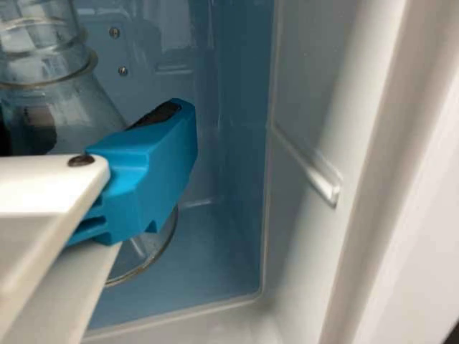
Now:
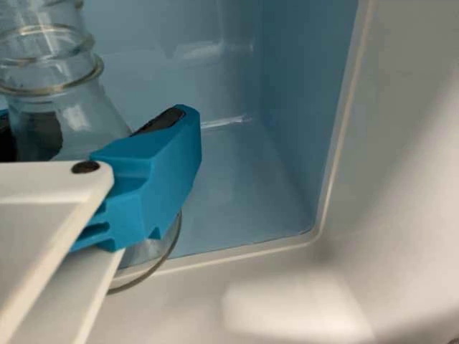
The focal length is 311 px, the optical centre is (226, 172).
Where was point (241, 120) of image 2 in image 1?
[212, 201]
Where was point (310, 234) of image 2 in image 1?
[257, 293]
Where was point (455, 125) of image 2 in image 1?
[303, 239]
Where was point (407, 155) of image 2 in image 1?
[292, 249]
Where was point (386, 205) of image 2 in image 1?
[289, 276]
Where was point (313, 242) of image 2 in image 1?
[259, 300]
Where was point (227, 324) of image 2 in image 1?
out of view
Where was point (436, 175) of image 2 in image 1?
[301, 263]
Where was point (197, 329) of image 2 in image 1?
out of view
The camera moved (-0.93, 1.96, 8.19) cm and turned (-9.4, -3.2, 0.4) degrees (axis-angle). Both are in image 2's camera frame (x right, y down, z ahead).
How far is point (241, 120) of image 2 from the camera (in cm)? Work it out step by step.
In image 1: (212, 201)
Lens distortion: small
Corrected for the turn = (212, 201) rotated by (9.4, 3.2, -0.4) degrees = (229, 150)
Parallax in y = 150 - 120 = 30 px
Pixels from centre = 150 - 172 = -22 px
Depth = (focal length * move down - pixels from centre * move ahead) / parallax = (311 * 1.96 - (-22) * 8.19) / 30 = (609.56 - (-180.18)) / 30 = 789.74 / 30 = 26.3 cm
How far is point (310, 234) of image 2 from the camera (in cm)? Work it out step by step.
In image 1: (257, 293)
Lens distortion: small
Corrected for the turn = (257, 293) rotated by (9.4, 3.2, -0.4) degrees = (273, 238)
Parallax in x = 273 - 310 = -37 px
Pixels from centre = 273 - 226 = 47 px
Depth = (focal length * move right - pixels from centre * move ahead) / parallax = (311 * (-0.93) - 47 * 8.19) / (-37) = (-289.23 - 384.93) / (-37) = -674.16 / (-37) = 18.2 cm
